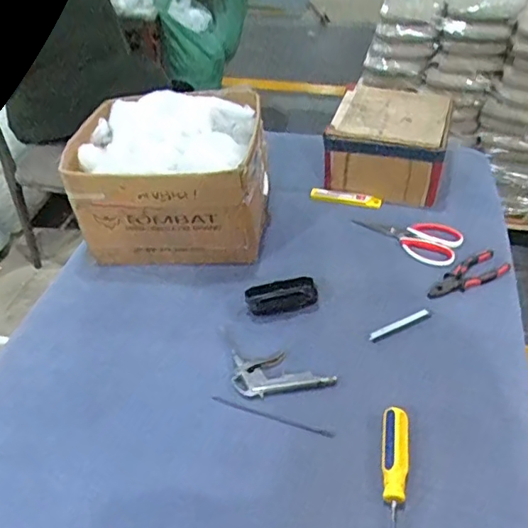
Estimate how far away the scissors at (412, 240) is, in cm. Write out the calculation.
Opposite edges: (353, 220), (460, 247)
Real size parallel to the image plane ≈ 19.5 cm
Size in the image = √((460 − 353)² + (247 − 220)²) = 110 px
Focal length ≈ 540 px
Depth = focal length × real size ÷ size in the image = 540 × 19.5 ÷ 110 = 95.7 cm
